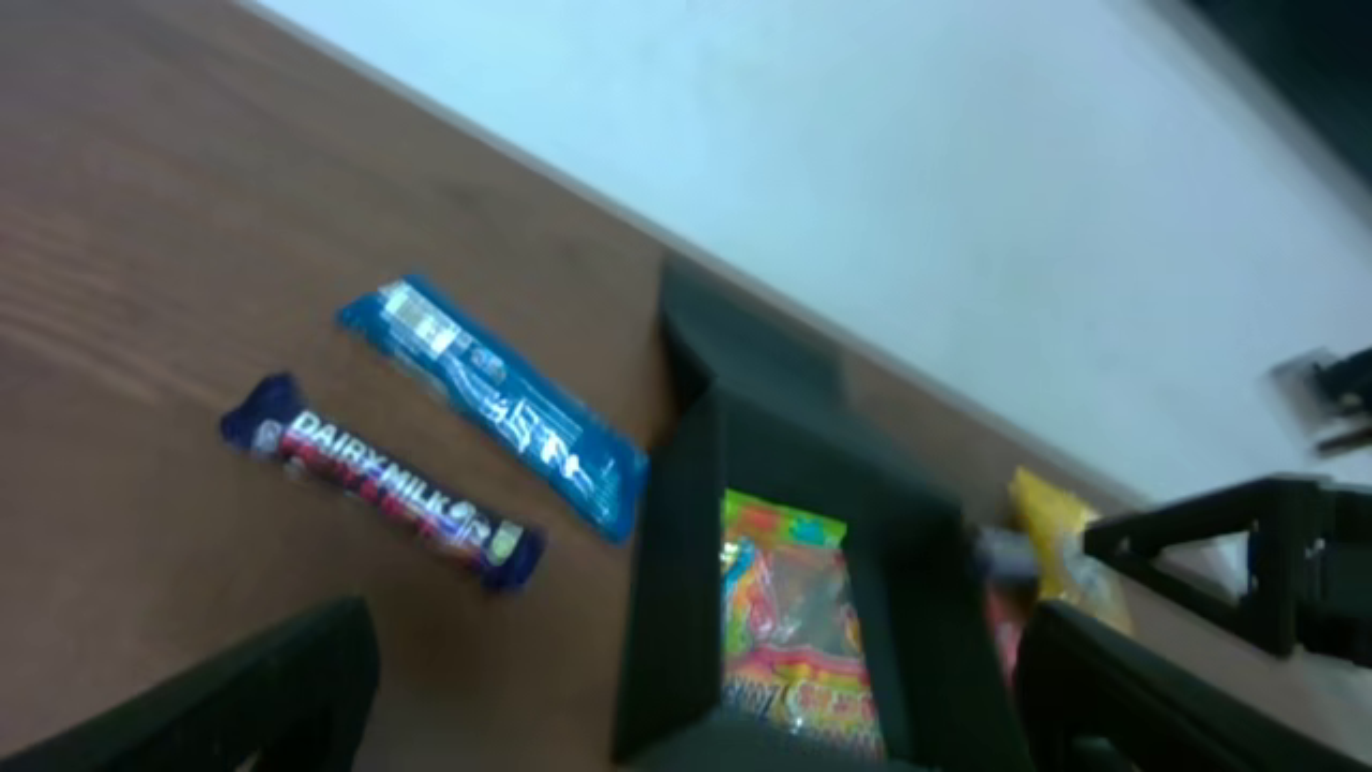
Judging by the image, how wide do you think the blue packet seen at (545, 427) is? In centimeters, please. A rough figure will do. Don't use digits. -> Four centimetres
Next: overall length of the blue packet seen at (545, 427). In centimeters, please. A rough figure will do. Don't use digits. -> Seventeen centimetres
Distance of the blue packet seen at (545, 427) from the lens? In centimeters, please. A rough figure will do. Don't use digits. -> Thirty-six centimetres
